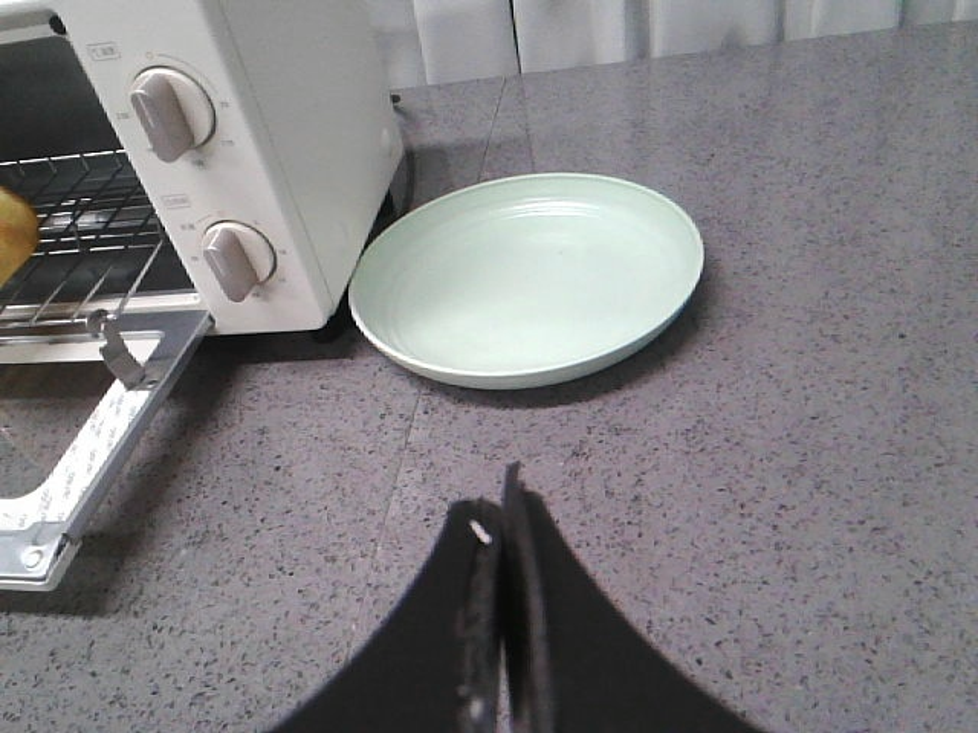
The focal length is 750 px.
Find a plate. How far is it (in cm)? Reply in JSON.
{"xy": [524, 281], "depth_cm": 44.6}
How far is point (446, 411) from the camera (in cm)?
37.6
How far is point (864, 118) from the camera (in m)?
0.54
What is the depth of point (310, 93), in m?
0.39
